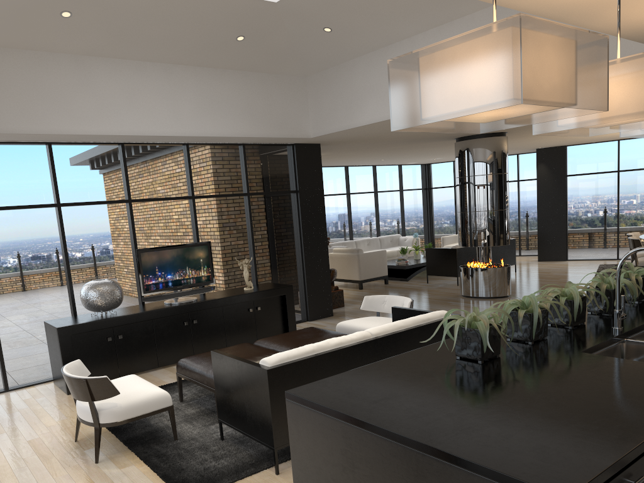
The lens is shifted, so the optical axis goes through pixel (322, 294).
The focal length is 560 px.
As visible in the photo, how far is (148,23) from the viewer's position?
5.65m

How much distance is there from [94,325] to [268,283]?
266 cm

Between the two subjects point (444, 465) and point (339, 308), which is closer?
point (444, 465)

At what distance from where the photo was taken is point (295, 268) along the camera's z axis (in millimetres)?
8629

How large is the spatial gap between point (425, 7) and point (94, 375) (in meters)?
5.22

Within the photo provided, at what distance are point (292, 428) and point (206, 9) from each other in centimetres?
497

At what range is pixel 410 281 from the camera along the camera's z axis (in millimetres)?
12163

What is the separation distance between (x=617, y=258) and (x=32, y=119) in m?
12.3

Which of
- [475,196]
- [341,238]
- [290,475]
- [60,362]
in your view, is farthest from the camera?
[341,238]

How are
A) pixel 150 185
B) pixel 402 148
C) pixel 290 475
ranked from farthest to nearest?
pixel 402 148, pixel 150 185, pixel 290 475

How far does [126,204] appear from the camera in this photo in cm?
695

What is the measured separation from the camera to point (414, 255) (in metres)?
13.2

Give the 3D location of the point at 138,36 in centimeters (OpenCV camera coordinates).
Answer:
(-192, -271, 582)

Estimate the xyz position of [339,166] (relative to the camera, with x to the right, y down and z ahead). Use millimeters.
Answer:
(453, -3245, 14037)

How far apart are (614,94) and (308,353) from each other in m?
2.43

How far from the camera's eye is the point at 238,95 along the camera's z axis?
278 inches

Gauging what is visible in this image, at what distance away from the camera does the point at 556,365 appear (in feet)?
7.48

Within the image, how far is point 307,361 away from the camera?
3877 millimetres

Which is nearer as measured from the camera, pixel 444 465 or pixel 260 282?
pixel 444 465

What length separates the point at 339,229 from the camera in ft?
46.8

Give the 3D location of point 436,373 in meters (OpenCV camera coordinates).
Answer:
(0.48, 0.33, 2.30)

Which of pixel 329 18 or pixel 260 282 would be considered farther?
pixel 260 282

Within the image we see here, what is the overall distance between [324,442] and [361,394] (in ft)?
0.74
